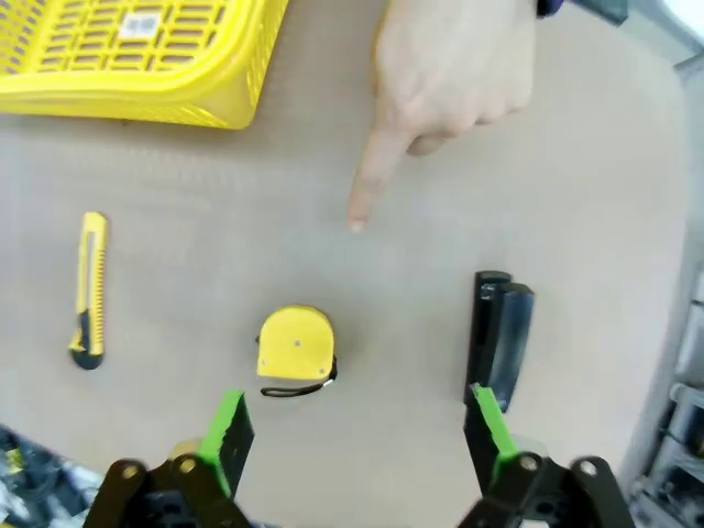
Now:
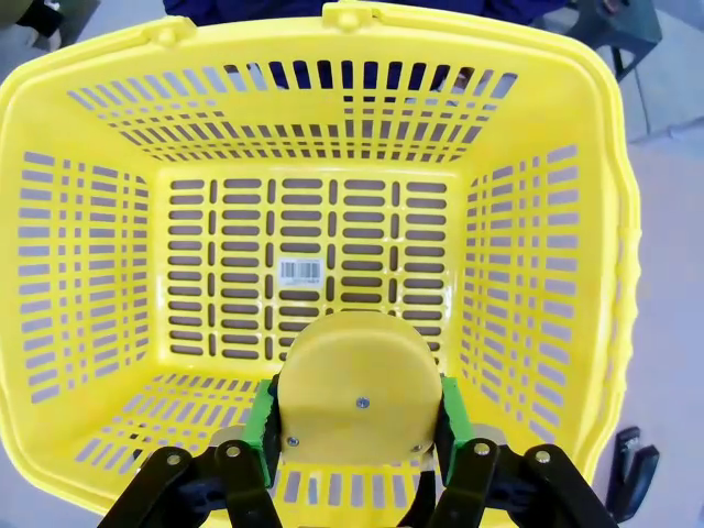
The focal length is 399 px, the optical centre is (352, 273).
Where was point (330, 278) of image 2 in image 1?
[162, 31]
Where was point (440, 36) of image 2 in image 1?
out of view
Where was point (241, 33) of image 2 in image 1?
out of view
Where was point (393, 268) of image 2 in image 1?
[216, 22]
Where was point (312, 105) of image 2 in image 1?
out of view
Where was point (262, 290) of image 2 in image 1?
[107, 42]
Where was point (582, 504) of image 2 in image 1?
on the gripper
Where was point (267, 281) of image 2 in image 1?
[114, 34]
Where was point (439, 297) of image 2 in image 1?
hidden
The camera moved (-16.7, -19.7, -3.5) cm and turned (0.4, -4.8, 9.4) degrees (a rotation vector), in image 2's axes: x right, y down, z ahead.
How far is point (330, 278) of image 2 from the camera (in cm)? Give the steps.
Same point in image 1: (162, 31)
Lens distortion: too large to triangulate
Depth ≈ 34.2 cm
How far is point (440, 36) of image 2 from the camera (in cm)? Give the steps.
Same point in image 1: out of view, so can't triangulate
Depth ≈ 15.3 cm
